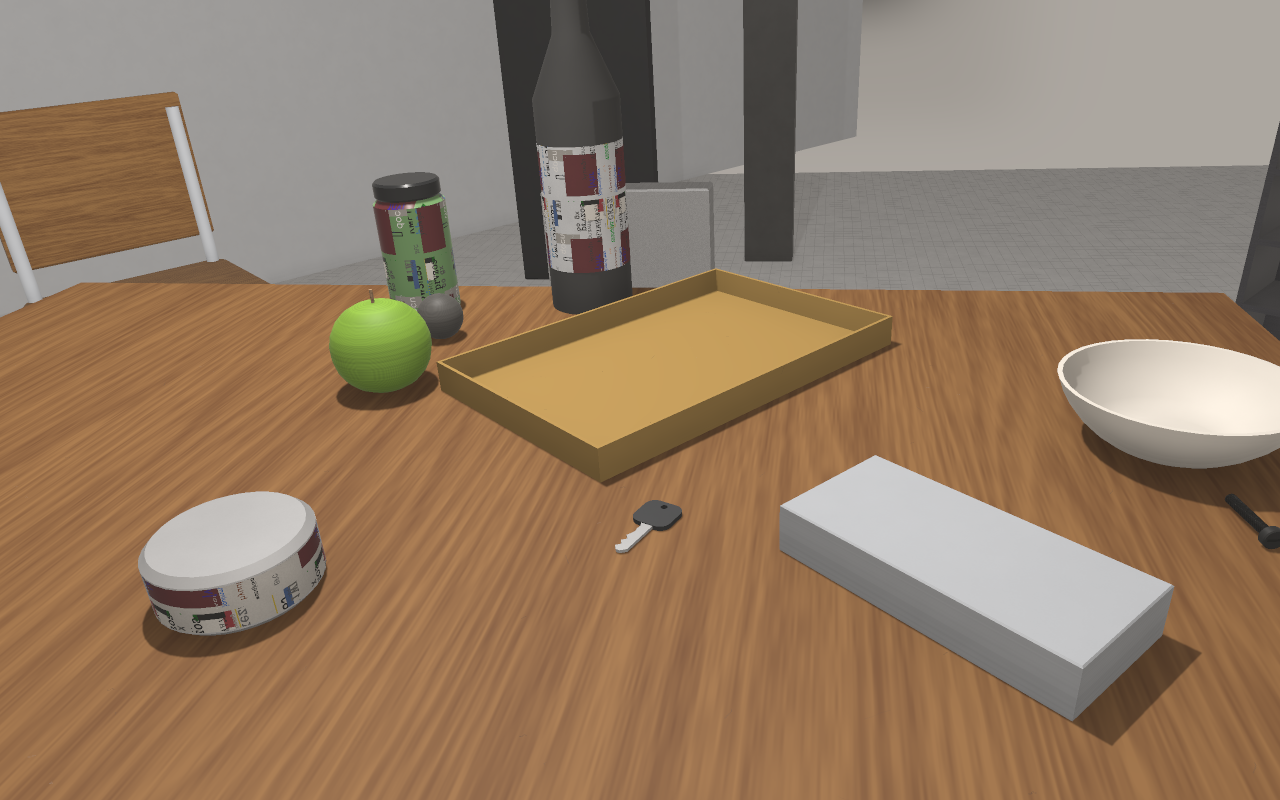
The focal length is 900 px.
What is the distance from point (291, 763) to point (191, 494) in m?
0.261

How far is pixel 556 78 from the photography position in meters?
0.740

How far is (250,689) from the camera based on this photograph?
1.321 feet

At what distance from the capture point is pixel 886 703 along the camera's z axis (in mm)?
374

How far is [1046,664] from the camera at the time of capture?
1.181 feet

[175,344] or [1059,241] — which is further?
[1059,241]

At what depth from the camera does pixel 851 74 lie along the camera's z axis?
5.529 m

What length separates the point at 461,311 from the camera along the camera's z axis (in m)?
0.776

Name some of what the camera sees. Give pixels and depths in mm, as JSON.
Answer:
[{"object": "ball", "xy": [441, 315], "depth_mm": 760}, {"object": "box", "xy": [979, 581], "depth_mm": 397}]

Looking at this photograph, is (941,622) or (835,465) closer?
(941,622)

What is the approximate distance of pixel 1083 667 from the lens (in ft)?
1.140

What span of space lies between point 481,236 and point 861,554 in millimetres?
3781

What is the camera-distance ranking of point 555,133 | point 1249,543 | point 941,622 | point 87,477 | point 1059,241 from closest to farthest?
point 941,622 < point 1249,543 < point 87,477 < point 555,133 < point 1059,241

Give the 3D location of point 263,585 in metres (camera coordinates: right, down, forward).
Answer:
(-0.182, 0.090, 0.433)

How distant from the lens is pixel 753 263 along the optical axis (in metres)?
3.439

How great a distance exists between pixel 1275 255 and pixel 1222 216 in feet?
6.307

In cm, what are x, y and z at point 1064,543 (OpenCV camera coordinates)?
(19.9, 6.7, 41.9)

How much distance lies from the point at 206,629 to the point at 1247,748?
0.451 m
